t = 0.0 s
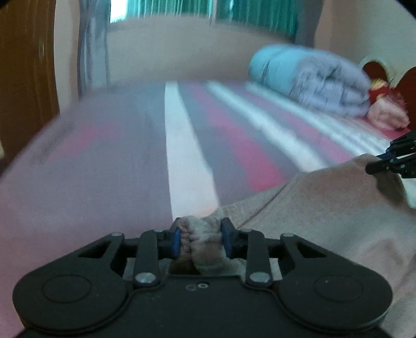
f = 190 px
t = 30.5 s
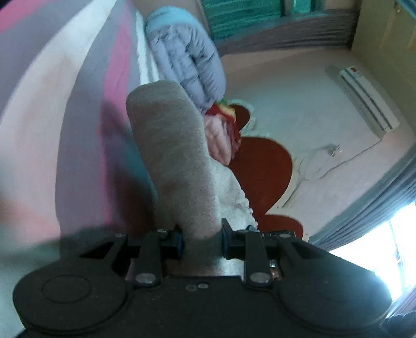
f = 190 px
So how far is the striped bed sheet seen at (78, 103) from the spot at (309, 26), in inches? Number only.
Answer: 90.9
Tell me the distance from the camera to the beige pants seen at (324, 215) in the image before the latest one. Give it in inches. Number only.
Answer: 7.1
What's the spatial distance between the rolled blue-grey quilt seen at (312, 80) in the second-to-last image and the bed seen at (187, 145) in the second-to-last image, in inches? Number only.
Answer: 27.6
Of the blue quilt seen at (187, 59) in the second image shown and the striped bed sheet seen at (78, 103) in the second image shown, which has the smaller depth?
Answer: striped bed sheet
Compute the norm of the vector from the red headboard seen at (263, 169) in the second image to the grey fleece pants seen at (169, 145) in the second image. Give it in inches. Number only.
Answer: 55.0
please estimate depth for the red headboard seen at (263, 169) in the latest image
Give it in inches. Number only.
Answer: 56.9
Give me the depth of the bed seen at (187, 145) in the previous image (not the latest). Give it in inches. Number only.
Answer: 13.1
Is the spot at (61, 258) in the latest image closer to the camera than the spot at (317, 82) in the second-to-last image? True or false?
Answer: True.
